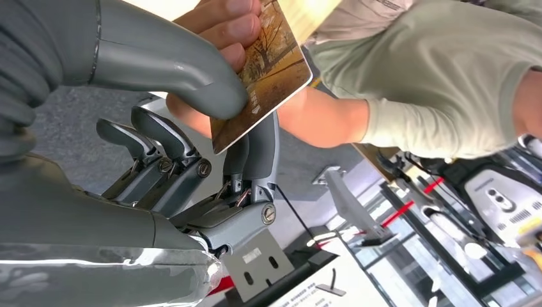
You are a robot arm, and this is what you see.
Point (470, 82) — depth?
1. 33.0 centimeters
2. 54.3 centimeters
2
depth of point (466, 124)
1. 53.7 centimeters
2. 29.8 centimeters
1
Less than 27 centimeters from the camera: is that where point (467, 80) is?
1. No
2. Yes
1
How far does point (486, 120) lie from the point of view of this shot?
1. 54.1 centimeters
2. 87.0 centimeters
1
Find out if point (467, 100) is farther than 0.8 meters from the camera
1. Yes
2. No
2
